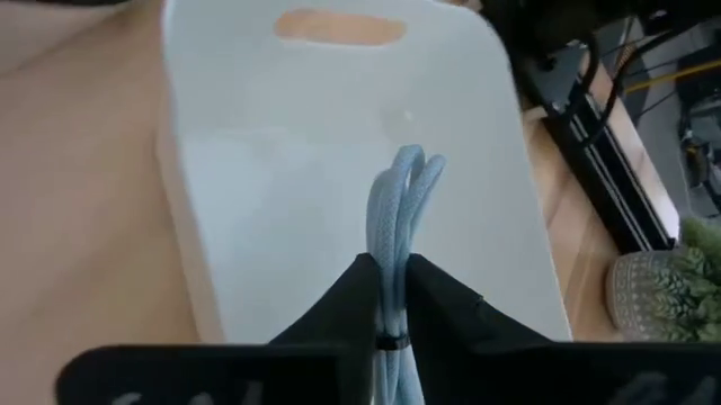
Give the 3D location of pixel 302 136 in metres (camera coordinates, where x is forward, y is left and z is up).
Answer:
(0.186, 0.028, 0.034)

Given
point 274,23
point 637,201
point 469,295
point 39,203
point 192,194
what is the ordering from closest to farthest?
point 469,295 → point 39,203 → point 192,194 → point 274,23 → point 637,201

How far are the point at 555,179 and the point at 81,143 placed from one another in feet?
1.132

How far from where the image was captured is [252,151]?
17.0cm

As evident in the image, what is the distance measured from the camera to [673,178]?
297.8 cm

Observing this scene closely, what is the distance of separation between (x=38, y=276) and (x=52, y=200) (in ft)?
0.086

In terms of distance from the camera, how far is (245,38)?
0.174 metres

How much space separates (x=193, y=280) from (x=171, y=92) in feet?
0.261

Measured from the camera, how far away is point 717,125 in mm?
3185

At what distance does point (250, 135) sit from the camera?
170 millimetres

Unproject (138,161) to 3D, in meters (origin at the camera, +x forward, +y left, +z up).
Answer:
(0.145, 0.088, 0.017)

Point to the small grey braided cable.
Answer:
(401, 197)

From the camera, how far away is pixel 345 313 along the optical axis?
68mm

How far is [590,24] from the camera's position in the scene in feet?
0.868

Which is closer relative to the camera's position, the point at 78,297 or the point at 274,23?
the point at 78,297

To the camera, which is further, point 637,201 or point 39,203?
point 637,201

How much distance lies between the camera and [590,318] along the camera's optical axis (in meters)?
0.338

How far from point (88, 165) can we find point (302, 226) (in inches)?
3.53
